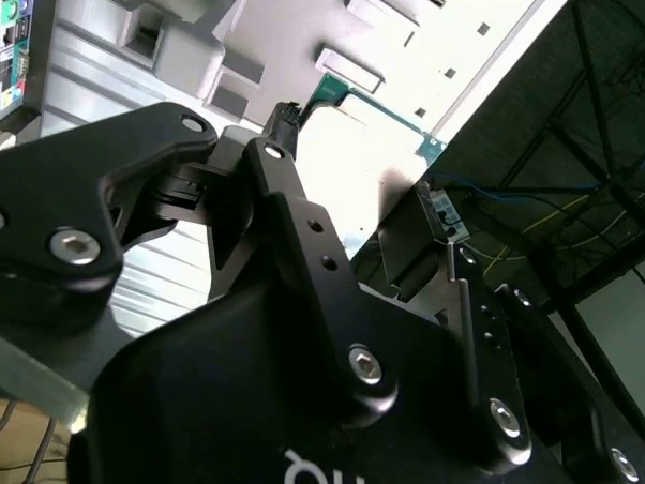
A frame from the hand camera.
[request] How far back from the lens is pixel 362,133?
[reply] 13.7 centimetres
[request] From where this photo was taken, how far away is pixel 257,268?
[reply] 9.4 centimetres
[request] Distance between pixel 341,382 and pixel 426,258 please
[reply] 8.1 centimetres
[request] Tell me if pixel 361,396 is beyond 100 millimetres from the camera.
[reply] no
